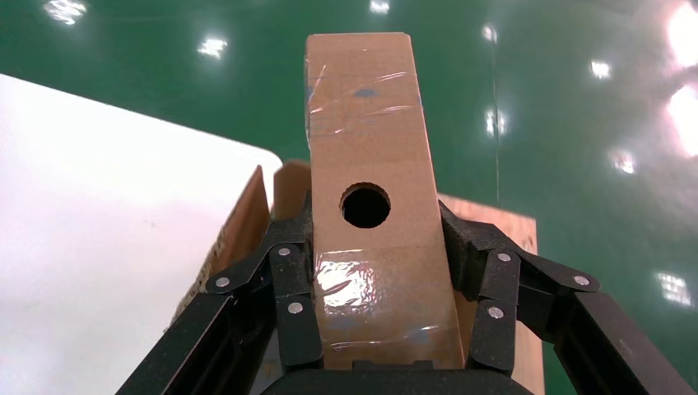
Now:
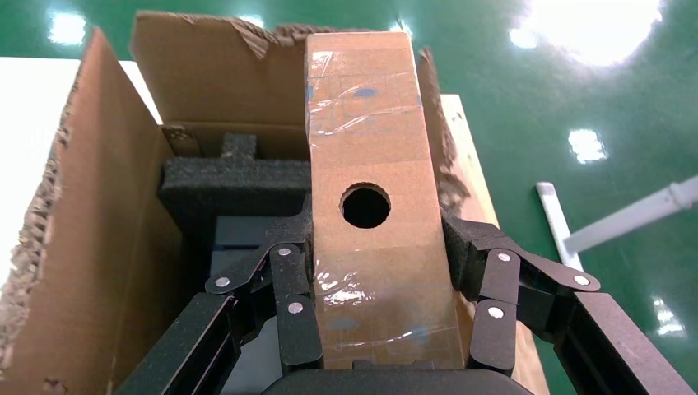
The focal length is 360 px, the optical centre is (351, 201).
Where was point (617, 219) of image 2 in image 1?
out of view
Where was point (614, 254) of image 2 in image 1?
out of view
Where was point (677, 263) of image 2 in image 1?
out of view
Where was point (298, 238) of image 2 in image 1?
on the gripper
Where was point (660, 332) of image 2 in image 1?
out of view
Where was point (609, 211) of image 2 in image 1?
out of view
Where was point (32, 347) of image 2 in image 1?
out of view
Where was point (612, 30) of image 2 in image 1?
out of view
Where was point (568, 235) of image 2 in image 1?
out of view
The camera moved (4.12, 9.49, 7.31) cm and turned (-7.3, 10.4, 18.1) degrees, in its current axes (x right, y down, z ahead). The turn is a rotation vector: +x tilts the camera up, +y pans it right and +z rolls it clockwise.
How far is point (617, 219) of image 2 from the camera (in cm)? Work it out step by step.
Same point in image 1: out of view, so can't triangulate
Depth by eye ≈ 103.3 cm
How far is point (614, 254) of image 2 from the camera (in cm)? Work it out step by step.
Same point in image 1: out of view, so can't triangulate
Depth by eye ≈ 133.0 cm
